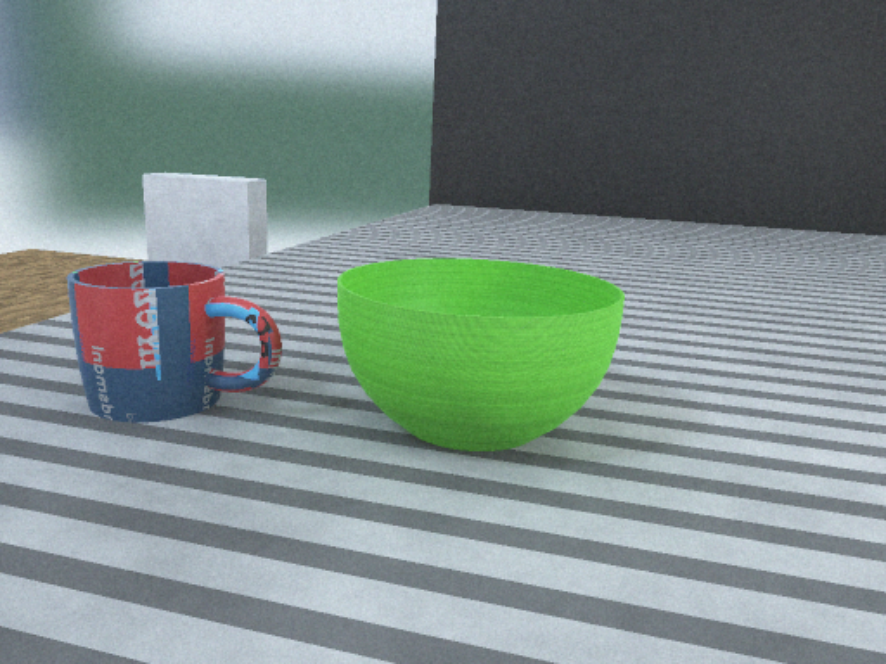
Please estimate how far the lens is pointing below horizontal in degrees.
15 degrees

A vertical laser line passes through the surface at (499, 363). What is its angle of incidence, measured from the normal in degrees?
84 degrees

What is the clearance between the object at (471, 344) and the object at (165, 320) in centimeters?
3.0 centimeters

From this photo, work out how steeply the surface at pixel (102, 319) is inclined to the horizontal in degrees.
89 degrees

